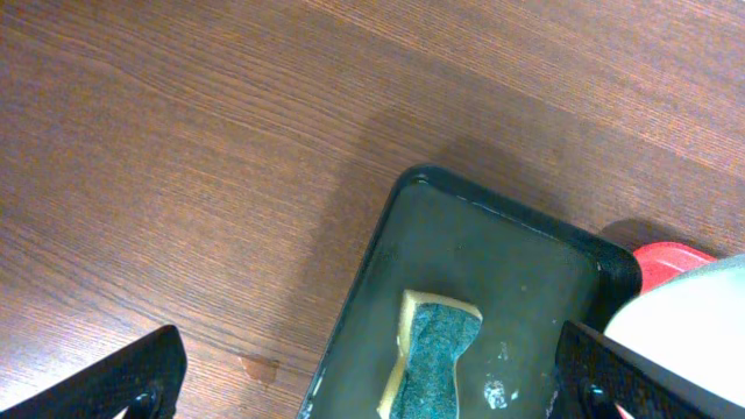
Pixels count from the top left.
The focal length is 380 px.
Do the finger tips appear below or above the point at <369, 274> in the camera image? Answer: below
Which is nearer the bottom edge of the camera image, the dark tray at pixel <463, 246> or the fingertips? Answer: the fingertips
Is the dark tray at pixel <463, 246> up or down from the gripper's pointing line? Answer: down
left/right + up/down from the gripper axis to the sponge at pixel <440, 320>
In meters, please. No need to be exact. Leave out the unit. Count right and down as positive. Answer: 0.05, 0.11
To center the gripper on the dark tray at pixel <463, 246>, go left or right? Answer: right
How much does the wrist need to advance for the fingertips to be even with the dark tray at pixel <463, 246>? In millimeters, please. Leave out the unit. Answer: 180
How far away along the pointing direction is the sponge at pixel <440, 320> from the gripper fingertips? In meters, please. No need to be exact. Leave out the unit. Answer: 0.13
